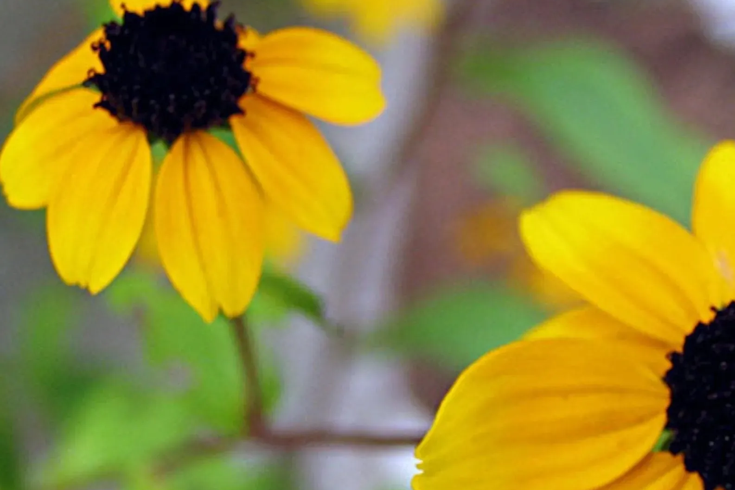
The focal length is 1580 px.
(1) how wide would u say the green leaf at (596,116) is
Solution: Best guess: 14 millimeters.
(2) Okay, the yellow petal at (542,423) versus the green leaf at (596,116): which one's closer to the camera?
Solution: Looks like the yellow petal.
